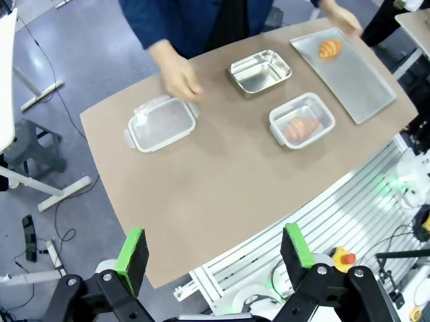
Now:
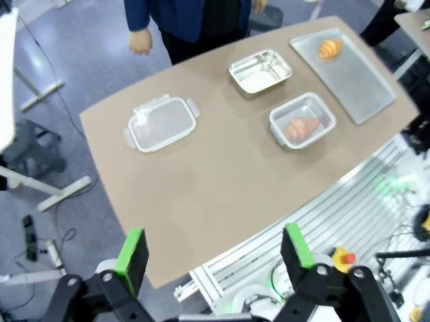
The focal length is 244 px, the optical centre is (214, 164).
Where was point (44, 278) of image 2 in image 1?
[44, 279]
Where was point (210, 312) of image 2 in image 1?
[210, 312]
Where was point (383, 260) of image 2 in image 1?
[383, 261]
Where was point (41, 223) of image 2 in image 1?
[40, 224]
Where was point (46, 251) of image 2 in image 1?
[45, 252]
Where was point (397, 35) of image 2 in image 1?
[397, 34]
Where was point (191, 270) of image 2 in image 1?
[191, 270]
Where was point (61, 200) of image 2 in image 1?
[61, 200]
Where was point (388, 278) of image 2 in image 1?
[388, 279]
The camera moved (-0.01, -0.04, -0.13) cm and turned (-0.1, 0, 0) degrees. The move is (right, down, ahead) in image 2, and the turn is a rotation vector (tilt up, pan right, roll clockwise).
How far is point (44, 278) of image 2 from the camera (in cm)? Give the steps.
Match in image 1: (44, 279)
Lens distortion: too large to triangulate
Depth ~ 109.8 cm
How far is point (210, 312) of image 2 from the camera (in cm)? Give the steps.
Match in image 1: (210, 312)
Lens distortion: too large to triangulate
Depth ~ 128.4 cm
